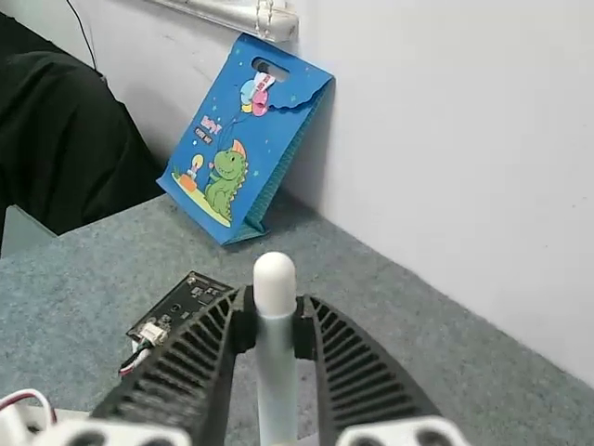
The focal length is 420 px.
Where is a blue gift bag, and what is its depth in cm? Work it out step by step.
Position in the image: (229, 162)
Opposite edges: (201, 226), (287, 54)
Size in the image = sqrt((287 - 201)^2 + (226 - 54)^2) = 192 px
Real size: about 27.5 cm
Depth = focal length * real size / size in the image = 420 * 27.5 / 192 = 60.2 cm
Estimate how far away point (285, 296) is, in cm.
11.9
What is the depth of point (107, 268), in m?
0.550
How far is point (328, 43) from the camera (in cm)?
53.6
